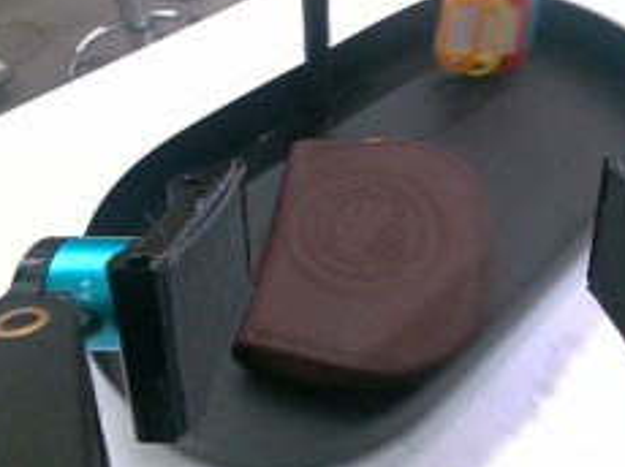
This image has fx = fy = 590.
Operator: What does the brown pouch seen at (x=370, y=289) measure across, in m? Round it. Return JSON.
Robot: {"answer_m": 0.08}
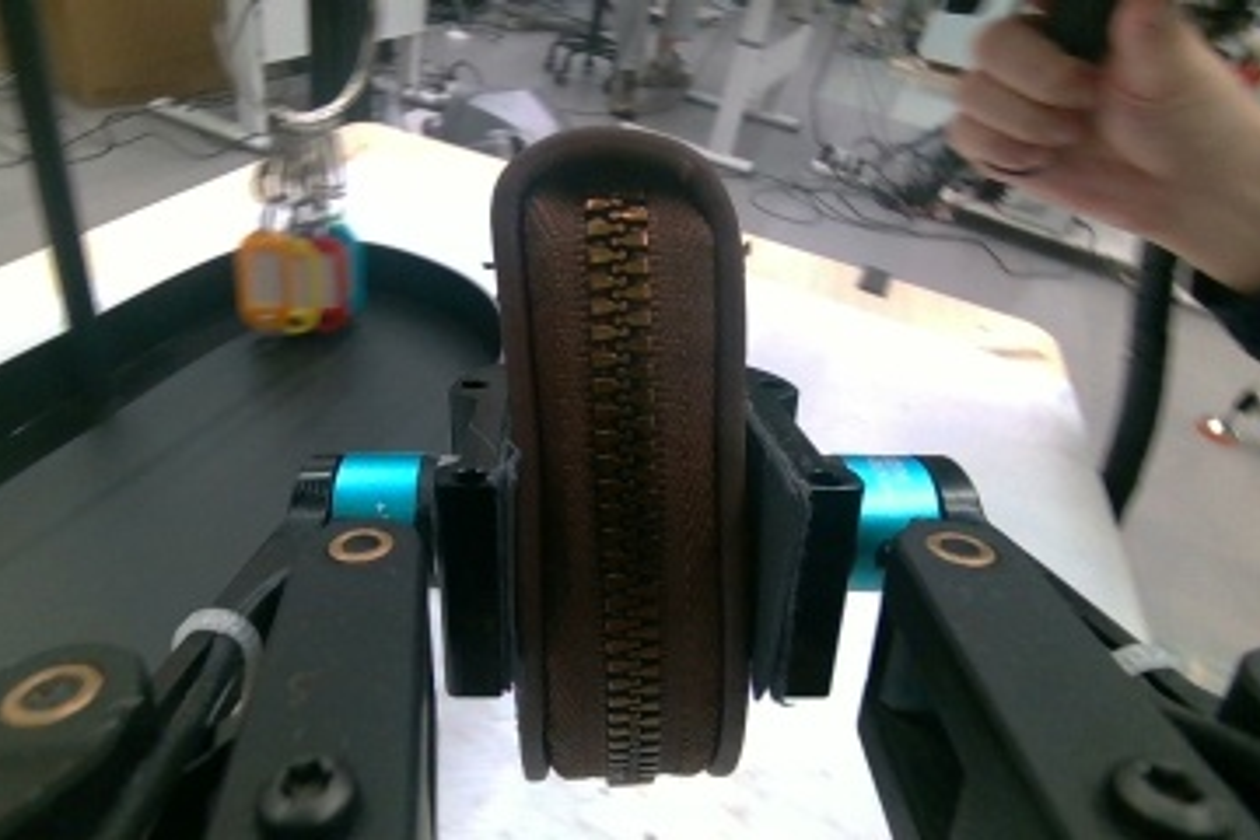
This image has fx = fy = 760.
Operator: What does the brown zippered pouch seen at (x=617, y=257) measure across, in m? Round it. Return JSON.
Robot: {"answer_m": 0.03}
